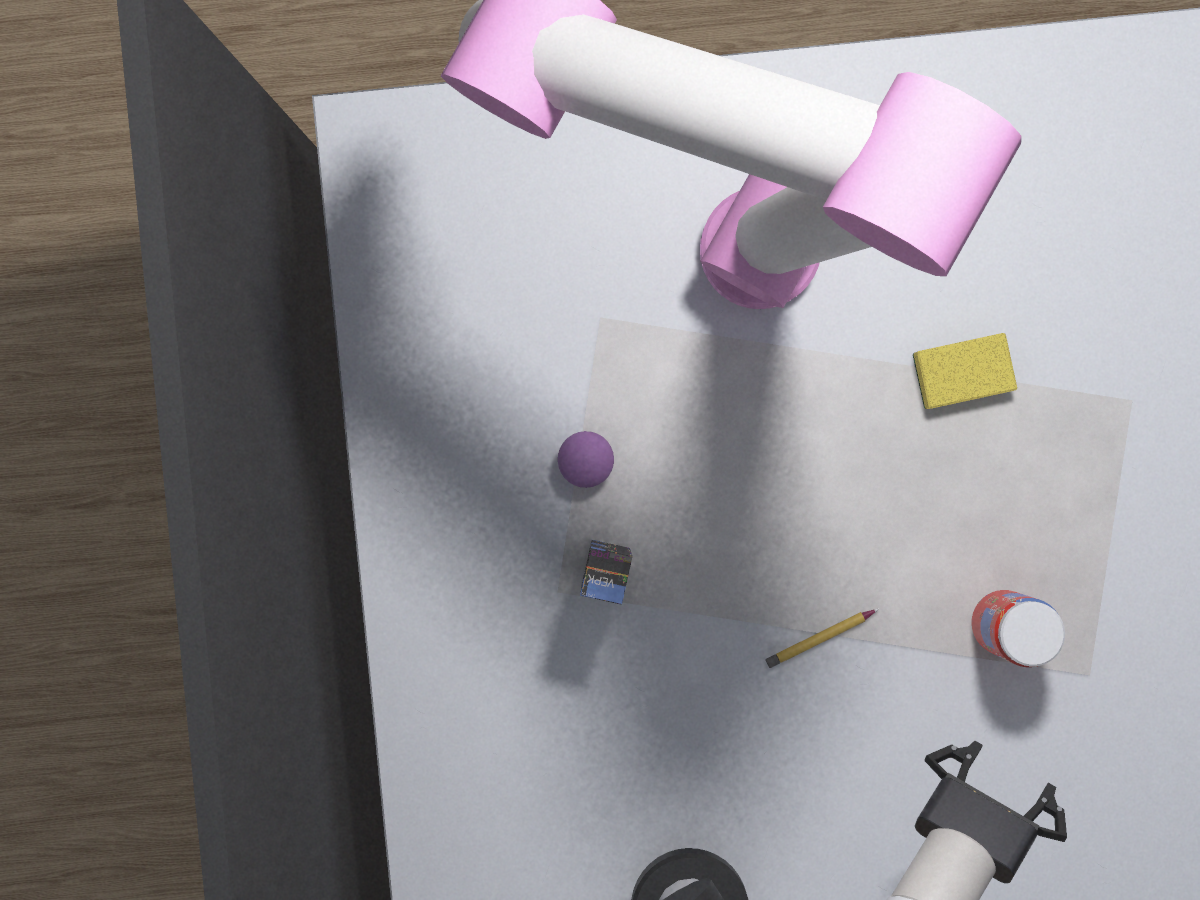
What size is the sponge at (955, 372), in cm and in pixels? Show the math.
Actual size: about 9.5 cm
Edges: (918, 381), (1011, 361)
Apparent size = sqrt((1011 - 918)^2 + (381 - 361)^2) = 95 px
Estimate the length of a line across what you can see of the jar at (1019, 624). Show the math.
Actual size: about 6.3 cm
Edges: (1003, 658), (1033, 598)
Apparent size = sqrt((1033 - 1003)^2 + (658 - 598)^2) = 67 px
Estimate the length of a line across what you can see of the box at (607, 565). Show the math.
Actual size: about 5.2 cm
Edges: (600, 599), (612, 544)
Apparent size = sqrt((612 - 600)^2 + (599 - 544)^2) = 56 px
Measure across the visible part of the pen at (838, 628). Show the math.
Actual size: about 12.5 cm
Edges: (767, 663), (878, 609)
Apparent size = sqrt((878 - 767)^2 + (663 - 609)^2) = 123 px
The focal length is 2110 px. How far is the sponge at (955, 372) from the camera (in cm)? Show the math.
Depth = focal length * actual size / apparent size = 2110 * 9.5 / 95 = 211.0 cm
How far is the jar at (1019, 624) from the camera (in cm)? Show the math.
Depth = focal length * actual size / apparent size = 2110 * 6.3 / 67 = 198.4 cm
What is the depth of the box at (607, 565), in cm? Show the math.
Depth = focal length * actual size / apparent size = 2110 * 5.2 / 56 = 195.9 cm
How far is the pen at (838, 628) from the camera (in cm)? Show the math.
Depth = focal length * actual size / apparent size = 2110 * 12.5 / 123 = 214.4 cm
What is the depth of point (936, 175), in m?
1.330
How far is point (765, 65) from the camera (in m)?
2.142
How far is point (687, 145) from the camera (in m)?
1.451
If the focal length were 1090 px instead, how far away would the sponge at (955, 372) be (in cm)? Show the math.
Depth = focal length * actual size / apparent size = 1090 * 9.5 / 95 = 109.0 cm
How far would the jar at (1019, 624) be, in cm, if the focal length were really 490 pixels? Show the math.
Depth = focal length * actual size / apparent size = 490 * 6.3 / 67 = 46.1 cm
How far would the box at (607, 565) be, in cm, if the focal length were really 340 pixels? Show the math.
Depth = focal length * actual size / apparent size = 340 * 5.2 / 56 = 31.6 cm
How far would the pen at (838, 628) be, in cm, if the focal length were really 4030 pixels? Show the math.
Depth = focal length * actual size / apparent size = 4030 * 12.5 / 123 = 409.6 cm
